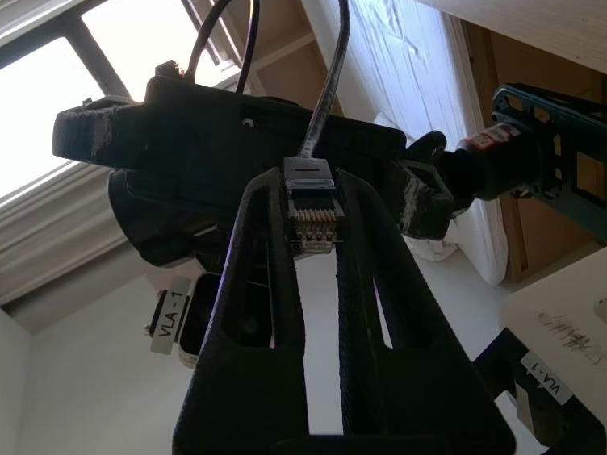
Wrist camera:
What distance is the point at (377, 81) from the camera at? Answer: About 6.6 feet from the camera.
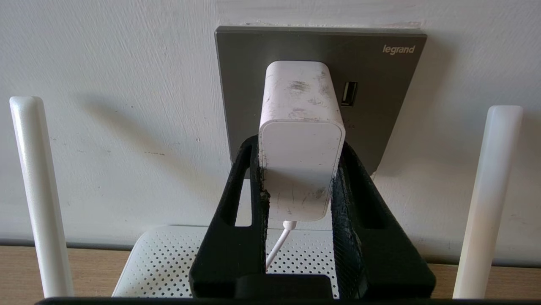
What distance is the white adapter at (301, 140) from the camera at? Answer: About 0.3 feet from the camera.
